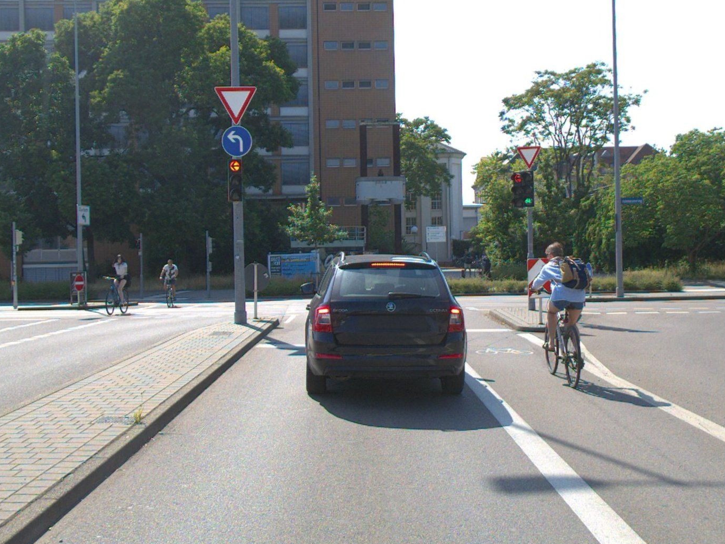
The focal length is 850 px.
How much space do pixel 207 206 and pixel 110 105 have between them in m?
8.47

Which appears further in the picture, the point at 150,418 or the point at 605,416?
the point at 605,416

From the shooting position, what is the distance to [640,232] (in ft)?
170

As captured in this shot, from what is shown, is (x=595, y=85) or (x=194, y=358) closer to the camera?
(x=194, y=358)

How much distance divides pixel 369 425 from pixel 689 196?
135 ft

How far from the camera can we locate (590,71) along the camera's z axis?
6725 cm

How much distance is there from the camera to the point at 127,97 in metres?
52.5

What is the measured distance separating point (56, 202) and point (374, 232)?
2391 centimetres

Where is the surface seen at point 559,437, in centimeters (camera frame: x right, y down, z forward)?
(163, 131, 710)

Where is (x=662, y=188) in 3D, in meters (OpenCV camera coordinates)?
(16.59, -4.38, 46.74)

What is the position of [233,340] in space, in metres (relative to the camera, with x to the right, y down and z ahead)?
(-2.08, 1.05, 13.92)

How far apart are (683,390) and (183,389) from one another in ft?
18.0

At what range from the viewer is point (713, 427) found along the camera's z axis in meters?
7.49

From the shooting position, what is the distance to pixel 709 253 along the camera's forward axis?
56050mm

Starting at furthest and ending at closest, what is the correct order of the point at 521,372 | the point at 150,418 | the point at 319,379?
the point at 521,372
the point at 319,379
the point at 150,418

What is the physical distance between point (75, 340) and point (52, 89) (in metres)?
41.5

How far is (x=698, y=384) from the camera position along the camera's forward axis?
998cm

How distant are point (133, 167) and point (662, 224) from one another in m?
32.5

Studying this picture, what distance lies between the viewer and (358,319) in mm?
8433

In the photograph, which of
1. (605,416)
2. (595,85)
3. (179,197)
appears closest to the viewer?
(605,416)

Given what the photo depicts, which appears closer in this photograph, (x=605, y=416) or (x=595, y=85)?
(x=605, y=416)

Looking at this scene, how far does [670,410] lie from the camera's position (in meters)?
8.31

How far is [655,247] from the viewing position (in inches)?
2274
